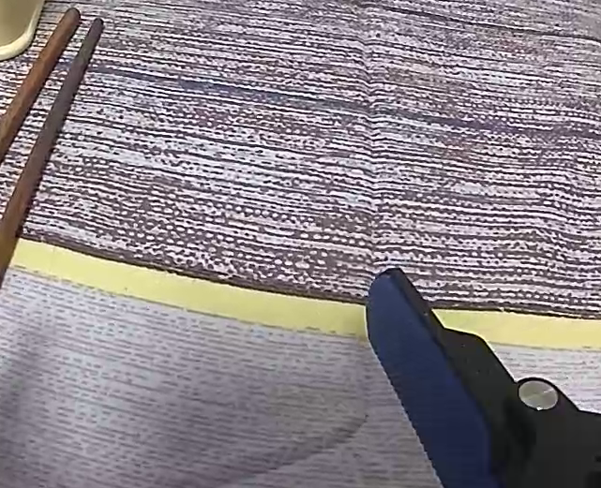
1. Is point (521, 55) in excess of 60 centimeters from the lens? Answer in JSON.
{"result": false}
